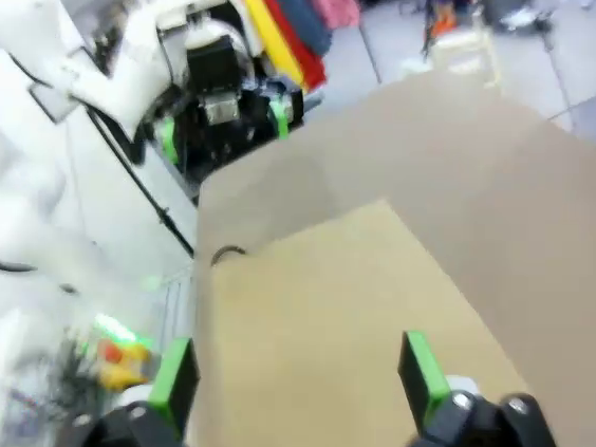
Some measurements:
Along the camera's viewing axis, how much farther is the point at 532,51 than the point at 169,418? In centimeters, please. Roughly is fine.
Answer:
249 cm
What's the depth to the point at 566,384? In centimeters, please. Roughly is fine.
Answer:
23 cm
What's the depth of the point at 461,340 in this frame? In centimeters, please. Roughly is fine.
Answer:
22 cm
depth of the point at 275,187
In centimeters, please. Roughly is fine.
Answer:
65 cm
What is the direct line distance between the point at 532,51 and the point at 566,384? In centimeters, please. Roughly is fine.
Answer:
336 cm
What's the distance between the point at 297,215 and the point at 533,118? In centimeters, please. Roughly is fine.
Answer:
39 cm
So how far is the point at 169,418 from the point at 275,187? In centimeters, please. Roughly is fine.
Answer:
57 cm
